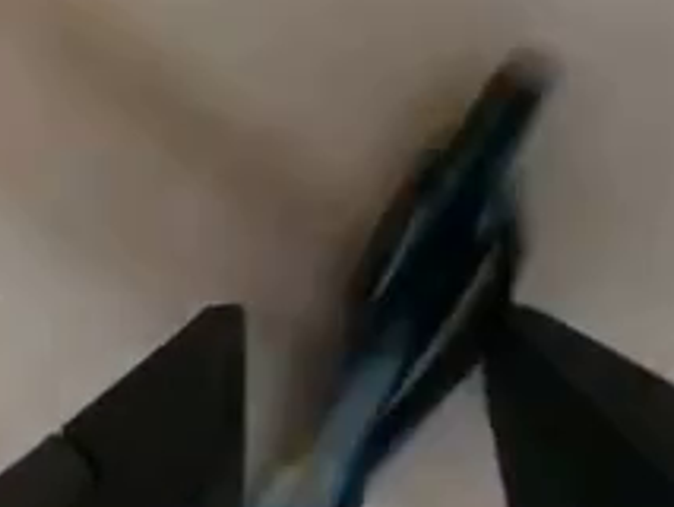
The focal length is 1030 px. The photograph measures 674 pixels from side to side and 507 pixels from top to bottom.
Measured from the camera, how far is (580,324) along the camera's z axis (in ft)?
0.357

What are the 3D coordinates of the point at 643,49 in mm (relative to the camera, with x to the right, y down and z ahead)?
(29, -19, 98)

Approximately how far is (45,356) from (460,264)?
43 millimetres

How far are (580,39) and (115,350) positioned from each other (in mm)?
55

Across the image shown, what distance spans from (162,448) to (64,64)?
0.132 ft

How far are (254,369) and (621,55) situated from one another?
0.047 m

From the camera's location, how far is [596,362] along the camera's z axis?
0.090 m

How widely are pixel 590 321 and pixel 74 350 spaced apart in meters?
0.053

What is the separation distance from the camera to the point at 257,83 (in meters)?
0.097

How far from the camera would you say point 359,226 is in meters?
0.103

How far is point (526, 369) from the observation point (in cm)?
9.4

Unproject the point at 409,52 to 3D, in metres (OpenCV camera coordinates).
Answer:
(0.007, -0.019, 0.097)

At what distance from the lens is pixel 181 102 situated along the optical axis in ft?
0.320

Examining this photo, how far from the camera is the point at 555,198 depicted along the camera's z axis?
10.3cm

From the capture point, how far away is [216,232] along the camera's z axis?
0.103 m

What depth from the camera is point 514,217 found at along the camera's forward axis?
10.3 centimetres

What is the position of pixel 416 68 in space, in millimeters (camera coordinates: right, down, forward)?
(7, -18, 97)
